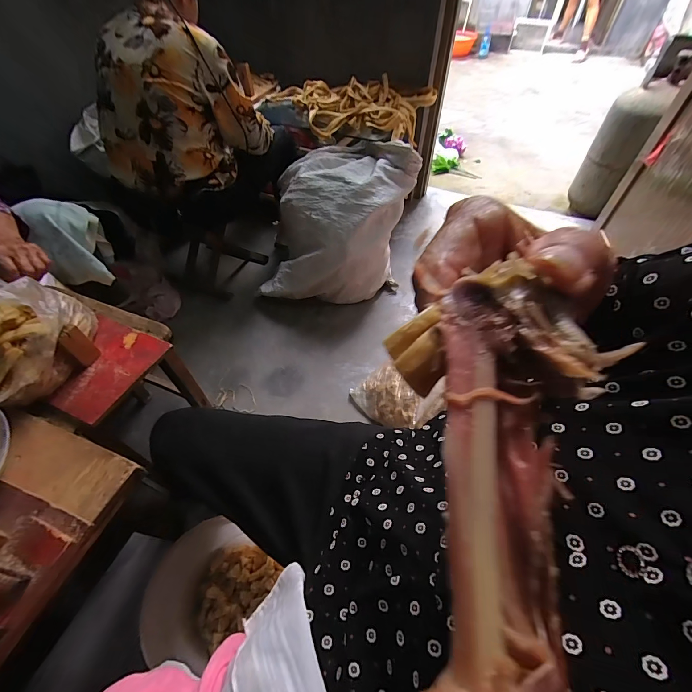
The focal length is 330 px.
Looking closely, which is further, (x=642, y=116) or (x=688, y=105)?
(x=642, y=116)

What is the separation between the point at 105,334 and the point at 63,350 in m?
0.083

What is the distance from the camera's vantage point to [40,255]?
62.6 centimetres

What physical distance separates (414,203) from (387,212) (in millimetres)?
809

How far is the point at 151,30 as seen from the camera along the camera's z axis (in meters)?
0.773

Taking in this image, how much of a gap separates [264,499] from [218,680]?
15.2 centimetres

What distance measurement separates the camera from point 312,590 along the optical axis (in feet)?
1.008

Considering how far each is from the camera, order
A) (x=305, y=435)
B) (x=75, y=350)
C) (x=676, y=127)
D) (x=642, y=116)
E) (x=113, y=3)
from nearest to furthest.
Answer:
(x=305, y=435), (x=75, y=350), (x=113, y=3), (x=676, y=127), (x=642, y=116)

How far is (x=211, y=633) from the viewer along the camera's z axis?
66.6 cm

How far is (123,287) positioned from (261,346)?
0.509 m

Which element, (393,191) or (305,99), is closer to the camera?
(393,191)

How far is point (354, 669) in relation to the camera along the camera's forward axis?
25.5 centimetres

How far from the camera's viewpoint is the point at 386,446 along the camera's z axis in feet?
1.319

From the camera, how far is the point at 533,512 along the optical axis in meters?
0.064

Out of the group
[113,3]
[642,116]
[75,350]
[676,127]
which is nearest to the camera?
[75,350]

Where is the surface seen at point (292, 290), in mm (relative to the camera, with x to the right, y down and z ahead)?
(-190, -196, 1163)

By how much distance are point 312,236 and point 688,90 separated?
1.482m

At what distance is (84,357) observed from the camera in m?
0.530

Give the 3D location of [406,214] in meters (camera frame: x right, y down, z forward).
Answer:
(0.310, -0.677, 1.689)

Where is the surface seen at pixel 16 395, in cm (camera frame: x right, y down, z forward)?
(-45.8, 6.8, 45.7)

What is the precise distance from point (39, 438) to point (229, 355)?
2.212 feet

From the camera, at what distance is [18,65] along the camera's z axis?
1.073 meters

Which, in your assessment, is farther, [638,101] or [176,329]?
[638,101]
